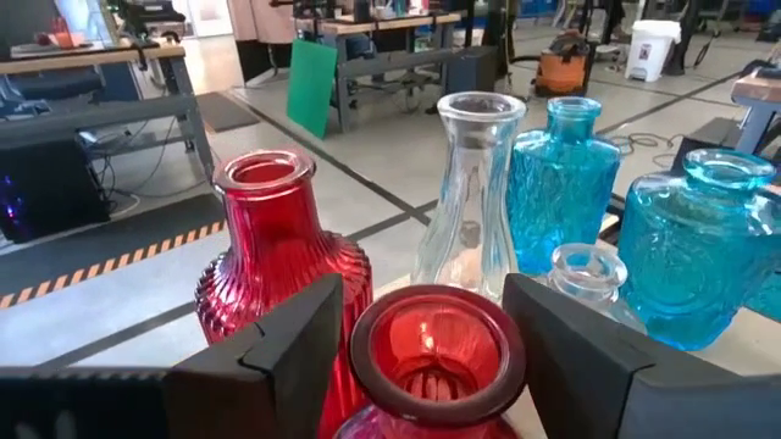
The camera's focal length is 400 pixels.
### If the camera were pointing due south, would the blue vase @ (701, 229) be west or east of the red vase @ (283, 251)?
west

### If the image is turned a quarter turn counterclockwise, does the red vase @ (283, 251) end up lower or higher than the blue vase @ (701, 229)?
lower

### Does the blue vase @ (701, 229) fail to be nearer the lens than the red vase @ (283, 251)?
yes

